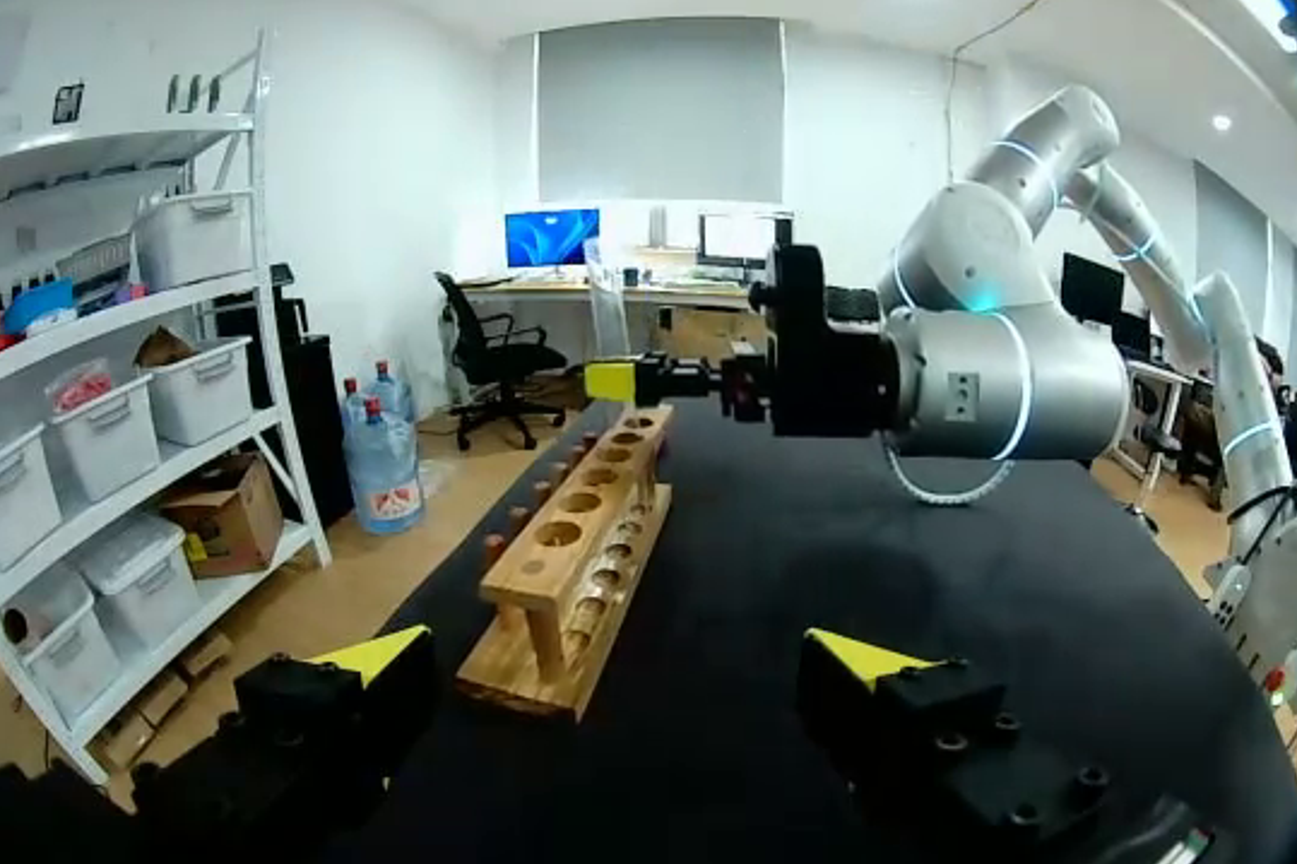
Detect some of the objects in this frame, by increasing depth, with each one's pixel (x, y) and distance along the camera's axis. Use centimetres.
1. wooden test tube rack: [566, 576]; 20.9 cm
2. white plastic storage bin: [196, 398]; 96.9 cm
3. cardboard box: [229, 513]; 110.7 cm
4. blue water bottle: [381, 448]; 161.2 cm
5. black office chair: [501, 362]; 224.3 cm
6. computer monitor: [735, 239]; 254.2 cm
7. computer monitor: [549, 237]; 277.8 cm

